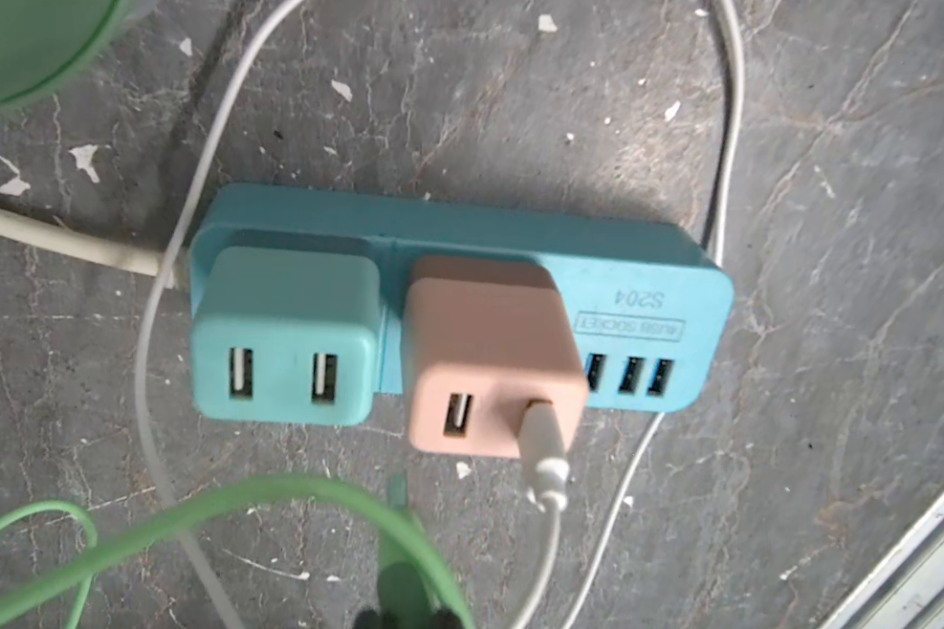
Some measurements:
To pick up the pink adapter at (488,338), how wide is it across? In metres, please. 0.039 m or so.
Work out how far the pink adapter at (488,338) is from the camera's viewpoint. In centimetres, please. That's 14.7 cm.
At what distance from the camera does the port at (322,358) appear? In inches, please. Estimated at 5.5 in.
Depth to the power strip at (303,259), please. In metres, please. About 0.155 m from the camera.
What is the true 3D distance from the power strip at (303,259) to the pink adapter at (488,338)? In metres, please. 0.047 m or so.
